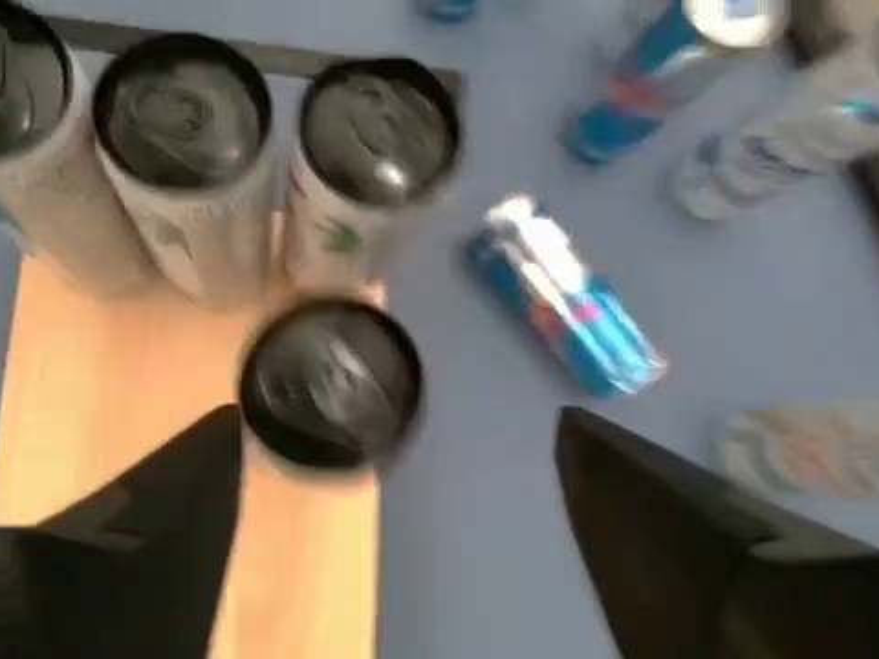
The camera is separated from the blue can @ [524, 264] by 35.1 centimetres.
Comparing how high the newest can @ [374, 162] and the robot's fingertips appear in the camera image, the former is higher.
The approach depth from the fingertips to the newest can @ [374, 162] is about 8.8 centimetres.
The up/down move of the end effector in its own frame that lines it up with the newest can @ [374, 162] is 4.1 centimetres up.
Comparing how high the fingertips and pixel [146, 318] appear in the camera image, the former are lower.
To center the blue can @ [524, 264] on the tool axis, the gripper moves 9.0 centimetres right and 3.0 centimetres down.
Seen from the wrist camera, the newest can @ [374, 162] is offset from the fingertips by 0.5 centimetres left.
